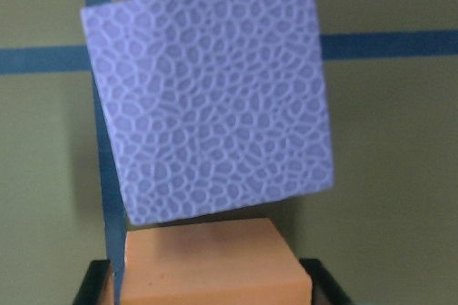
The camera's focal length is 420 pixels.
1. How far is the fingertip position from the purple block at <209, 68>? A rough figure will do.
8 centimetres
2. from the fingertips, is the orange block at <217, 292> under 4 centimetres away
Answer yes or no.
yes
